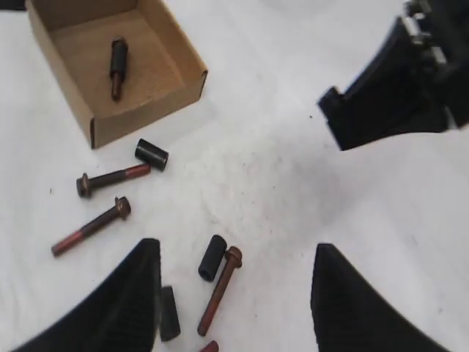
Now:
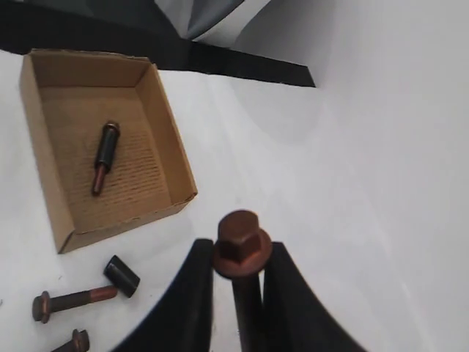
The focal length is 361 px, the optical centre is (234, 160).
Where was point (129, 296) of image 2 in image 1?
[162, 170]
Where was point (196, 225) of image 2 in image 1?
[220, 111]
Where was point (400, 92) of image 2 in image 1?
out of view
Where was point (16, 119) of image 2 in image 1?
[35, 54]
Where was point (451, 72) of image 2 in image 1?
out of view
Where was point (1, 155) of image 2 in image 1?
[29, 83]
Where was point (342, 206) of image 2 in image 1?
hidden
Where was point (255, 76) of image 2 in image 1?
out of view
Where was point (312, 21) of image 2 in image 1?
out of view
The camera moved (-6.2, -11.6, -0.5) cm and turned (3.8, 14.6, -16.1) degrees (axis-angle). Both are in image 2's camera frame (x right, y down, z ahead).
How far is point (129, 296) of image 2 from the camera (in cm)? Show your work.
Same point in image 1: (162, 170)
Lens distortion: small
With the camera's turn undone = (162, 170) rotated by (-3.8, -14.6, 16.1) degrees = (56, 160)
Disparity in y = 160 − 296 = -136 px
Pixels from centre = 160 − 160 = 0 px
Depth = (focal length × move down − pixels from centre × move ahead) / disparity = (361 × (-11.6) − 0 × (-0.5)) / (-136) = (-4187.6 − 0) / (-136) = -4187.6 / (-136) = 30.8 cm
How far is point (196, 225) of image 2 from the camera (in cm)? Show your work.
Same point in image 1: (220, 111)
Lens distortion: small
With the camera's turn undone = (220, 111) rotated by (-3.8, -14.6, 16.1) degrees = (138, 118)
Disparity in y = 118 − 225 = -107 px
Pixels from centre = 118 − 160 = -42 px
Depth = (focal length × move down − pixels from centre × move ahead) / disparity = (361 × (-11.6) − (-42) × (-0.5)) / (-107) = (-4187.6 − 21) / (-107) = -4208.6 / (-107) = 39.3 cm
